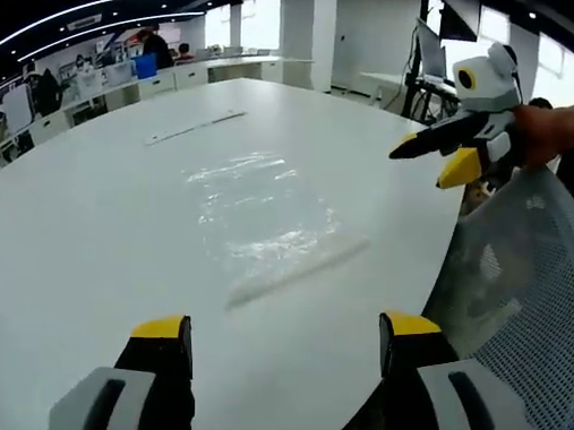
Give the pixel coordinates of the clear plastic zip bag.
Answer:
(259,212)

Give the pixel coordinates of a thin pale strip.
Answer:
(195, 127)

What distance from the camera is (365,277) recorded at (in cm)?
23.2

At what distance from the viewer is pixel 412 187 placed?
367mm

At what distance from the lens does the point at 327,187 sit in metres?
0.354

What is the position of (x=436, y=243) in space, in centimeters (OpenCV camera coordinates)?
(19.5, 4.0, 26.7)

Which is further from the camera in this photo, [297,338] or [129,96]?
[129,96]

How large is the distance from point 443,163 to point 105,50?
581.6cm

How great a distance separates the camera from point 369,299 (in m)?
0.212

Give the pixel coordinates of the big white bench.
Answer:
(84, 229)

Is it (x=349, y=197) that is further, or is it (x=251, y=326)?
(x=349, y=197)

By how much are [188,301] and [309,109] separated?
64.7 cm

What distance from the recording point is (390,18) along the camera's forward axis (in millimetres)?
2938

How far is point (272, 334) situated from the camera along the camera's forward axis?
184 millimetres

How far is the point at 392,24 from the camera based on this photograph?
2.980m

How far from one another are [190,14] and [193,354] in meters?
7.767

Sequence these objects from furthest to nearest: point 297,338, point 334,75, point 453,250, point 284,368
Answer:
point 334,75 → point 453,250 → point 297,338 → point 284,368

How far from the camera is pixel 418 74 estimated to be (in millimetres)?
742

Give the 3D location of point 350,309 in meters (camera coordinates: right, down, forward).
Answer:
(0.059, 0.088, 0.204)

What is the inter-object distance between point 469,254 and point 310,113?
1.817 feet
